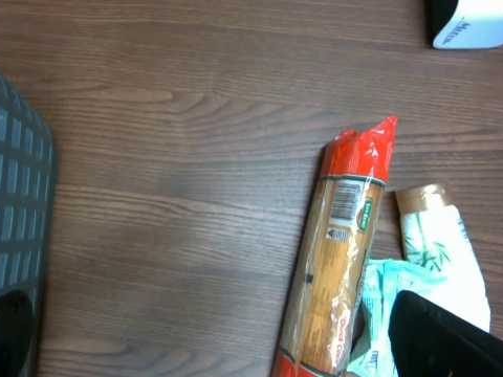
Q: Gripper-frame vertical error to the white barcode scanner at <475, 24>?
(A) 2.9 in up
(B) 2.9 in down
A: (A)
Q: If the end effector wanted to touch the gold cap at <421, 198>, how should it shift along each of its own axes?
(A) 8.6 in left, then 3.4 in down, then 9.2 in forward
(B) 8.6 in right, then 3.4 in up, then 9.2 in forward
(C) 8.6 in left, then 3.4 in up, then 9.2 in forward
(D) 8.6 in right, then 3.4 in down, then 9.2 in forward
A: (D)
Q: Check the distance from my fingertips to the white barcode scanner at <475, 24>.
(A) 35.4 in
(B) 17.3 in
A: (B)
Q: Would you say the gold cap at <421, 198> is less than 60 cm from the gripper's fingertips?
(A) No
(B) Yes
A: (B)
